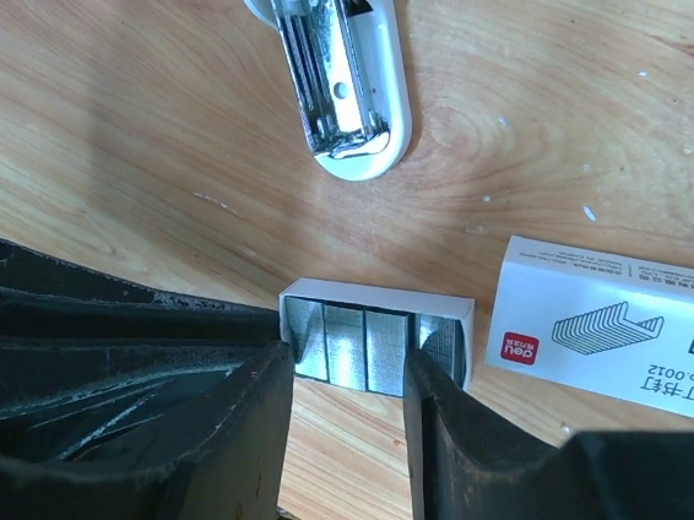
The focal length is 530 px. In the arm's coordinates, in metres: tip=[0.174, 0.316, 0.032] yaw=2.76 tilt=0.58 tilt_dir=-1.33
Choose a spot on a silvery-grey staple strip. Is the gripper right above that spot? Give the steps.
Silvery-grey staple strip: pixel (384, 324)
Where the gripper would land: (349, 350)
Gap right in the picture ≈ 0.011 m
Gap up in the picture ≈ 0.011 m
Picture right, in the arm's axes = (cos(yaw), sin(yaw)) = (cos(2.76), sin(2.76)) = (-0.928, 0.372)
Picture up, in the arm's axes = (-sin(yaw), cos(yaw)) = (-0.372, -0.928)
Move = gap right × picture right + gap up × picture up = 0.011 × (-0.928, 0.372) + 0.011 × (-0.372, -0.928) = (-0.014, -0.006) m
Goal = tip + move = (0.174, 0.316) + (-0.014, -0.006) = (0.160, 0.310) m
Length of the move = √((-0.014)² + (-0.006)²) = 0.015 m
Lined up (within 0.02 m)? 0.015 < 0.02, so yes
